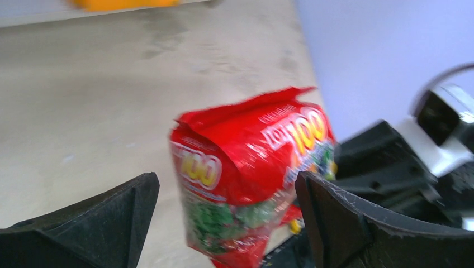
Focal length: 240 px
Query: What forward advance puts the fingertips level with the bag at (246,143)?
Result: 1.1 centimeters
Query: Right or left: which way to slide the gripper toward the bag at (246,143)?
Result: right
